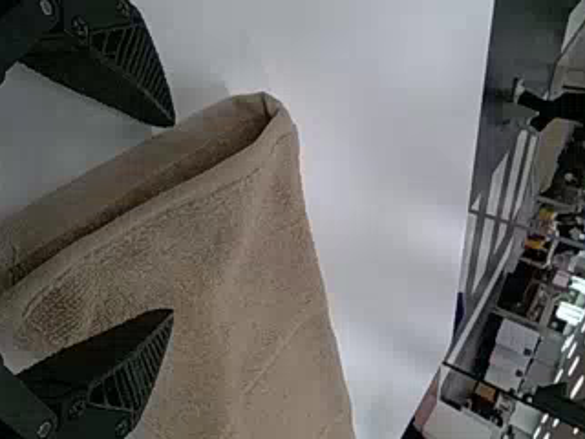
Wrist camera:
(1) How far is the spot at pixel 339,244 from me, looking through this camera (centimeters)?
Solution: 35.8 centimeters from the camera.
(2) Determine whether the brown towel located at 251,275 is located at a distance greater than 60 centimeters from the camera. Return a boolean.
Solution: False
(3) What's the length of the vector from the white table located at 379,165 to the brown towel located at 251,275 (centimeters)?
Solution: 17.3 centimeters or so.
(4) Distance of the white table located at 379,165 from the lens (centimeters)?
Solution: Looks like 37.1 centimeters.
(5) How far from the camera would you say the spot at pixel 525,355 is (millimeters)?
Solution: About 7805 millimeters from the camera.
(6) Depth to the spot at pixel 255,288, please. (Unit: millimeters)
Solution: About 280 millimeters.
